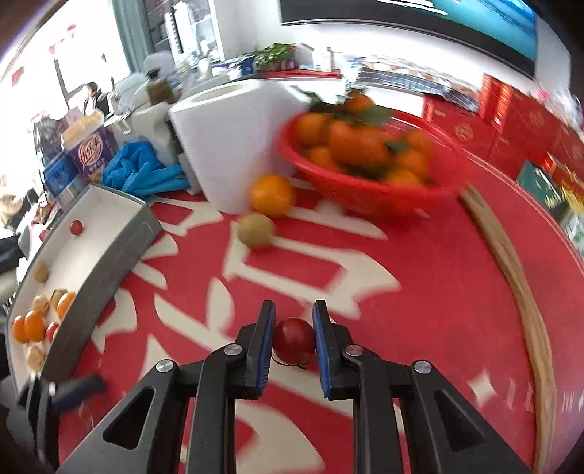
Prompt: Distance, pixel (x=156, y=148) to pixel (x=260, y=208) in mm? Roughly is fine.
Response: My estimate is 167 mm.

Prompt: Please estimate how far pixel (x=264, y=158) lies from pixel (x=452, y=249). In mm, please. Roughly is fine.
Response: About 167 mm, straight-line.

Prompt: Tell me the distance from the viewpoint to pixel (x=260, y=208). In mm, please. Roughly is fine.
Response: Maybe 169 mm.

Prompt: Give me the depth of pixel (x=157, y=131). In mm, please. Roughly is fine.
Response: About 188 mm from the camera.

